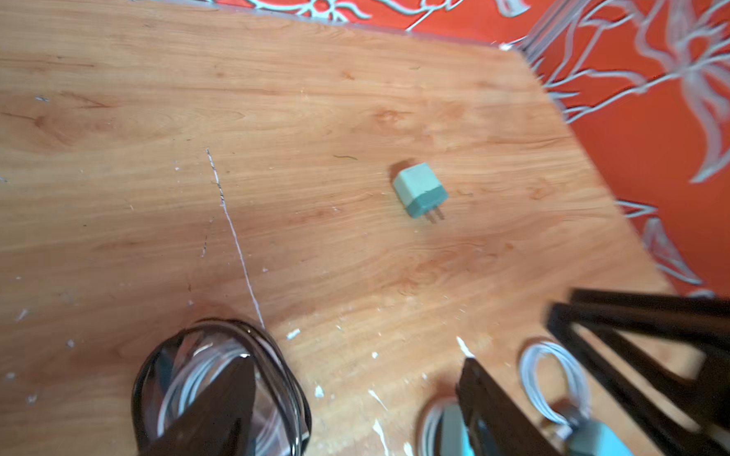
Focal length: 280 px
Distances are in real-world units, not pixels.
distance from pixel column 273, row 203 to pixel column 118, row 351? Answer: Roughly 14.0 centimeters.
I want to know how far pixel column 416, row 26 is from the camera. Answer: 45.5 centimeters from the camera.
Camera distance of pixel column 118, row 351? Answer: Depth: 17.6 centimeters.
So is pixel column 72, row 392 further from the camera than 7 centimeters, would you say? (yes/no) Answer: yes
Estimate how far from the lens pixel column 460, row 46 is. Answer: 47.0 centimeters from the camera.
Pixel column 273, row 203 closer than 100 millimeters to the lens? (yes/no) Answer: no
